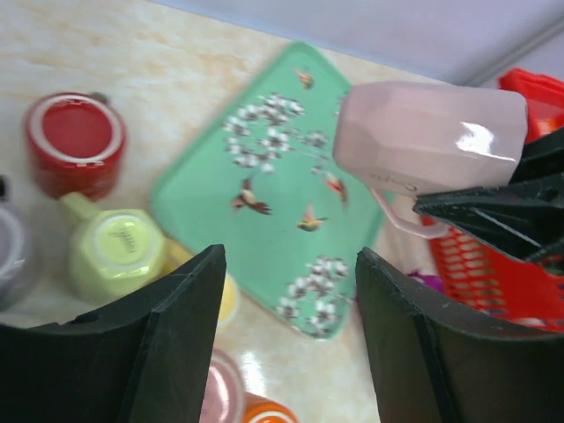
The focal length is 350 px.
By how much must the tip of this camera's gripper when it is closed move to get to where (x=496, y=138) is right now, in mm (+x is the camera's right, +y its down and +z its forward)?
(124, -63, 54)

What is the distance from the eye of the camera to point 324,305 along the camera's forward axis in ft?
1.585

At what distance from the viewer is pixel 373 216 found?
0.588 metres

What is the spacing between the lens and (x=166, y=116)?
0.456 meters

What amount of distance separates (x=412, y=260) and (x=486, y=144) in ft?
1.438

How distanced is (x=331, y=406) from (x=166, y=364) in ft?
1.414

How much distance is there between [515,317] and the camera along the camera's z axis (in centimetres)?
50.6

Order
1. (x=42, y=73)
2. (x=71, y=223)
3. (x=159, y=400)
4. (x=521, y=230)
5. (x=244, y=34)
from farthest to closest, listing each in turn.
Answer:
(x=244, y=34)
(x=42, y=73)
(x=71, y=223)
(x=521, y=230)
(x=159, y=400)

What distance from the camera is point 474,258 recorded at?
1.863ft

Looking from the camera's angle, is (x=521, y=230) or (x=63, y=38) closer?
(x=521, y=230)

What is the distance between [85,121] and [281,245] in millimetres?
275

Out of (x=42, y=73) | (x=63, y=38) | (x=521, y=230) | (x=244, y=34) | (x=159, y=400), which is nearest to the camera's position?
(x=159, y=400)

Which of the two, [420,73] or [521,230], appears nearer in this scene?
[521,230]

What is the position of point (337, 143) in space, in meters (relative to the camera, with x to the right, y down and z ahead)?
(0.035, -0.048, 0.241)

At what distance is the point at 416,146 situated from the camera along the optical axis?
214 millimetres

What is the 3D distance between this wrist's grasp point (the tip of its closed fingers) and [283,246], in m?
0.332

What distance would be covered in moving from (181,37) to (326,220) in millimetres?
351

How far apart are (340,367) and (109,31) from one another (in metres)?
0.549

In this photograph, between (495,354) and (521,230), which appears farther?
(521,230)

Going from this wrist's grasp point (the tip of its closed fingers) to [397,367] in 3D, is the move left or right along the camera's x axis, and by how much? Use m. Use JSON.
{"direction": "right", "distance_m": 0.028}

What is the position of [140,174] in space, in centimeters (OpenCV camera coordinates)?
(-17.6, -4.6, 41.4)

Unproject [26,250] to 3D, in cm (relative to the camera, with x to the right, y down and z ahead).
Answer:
(-20.1, 3.0, 26.4)

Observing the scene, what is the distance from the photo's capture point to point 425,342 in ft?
0.232

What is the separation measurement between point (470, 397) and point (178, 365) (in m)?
0.069

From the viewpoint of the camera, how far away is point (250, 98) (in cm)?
53.5

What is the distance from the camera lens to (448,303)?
3.36 inches

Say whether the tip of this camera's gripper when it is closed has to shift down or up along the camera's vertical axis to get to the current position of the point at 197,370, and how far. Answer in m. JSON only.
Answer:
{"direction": "down", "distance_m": 0.031}
